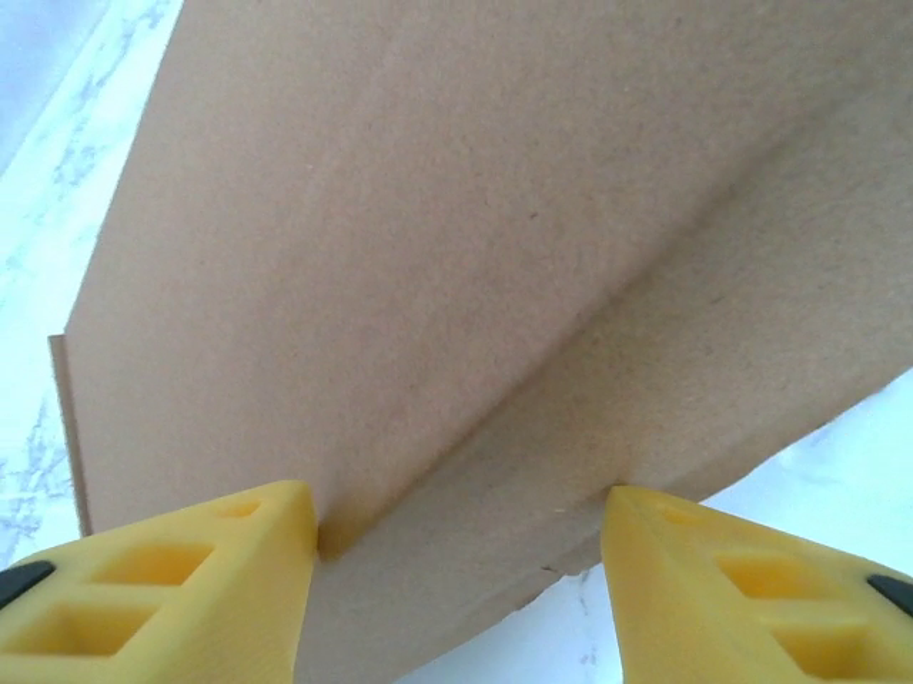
Query: For pointing straight at the box at <471, 284>, is the needed shift up or down in the camera frame? Reply in plain English.
Result: Should be up.
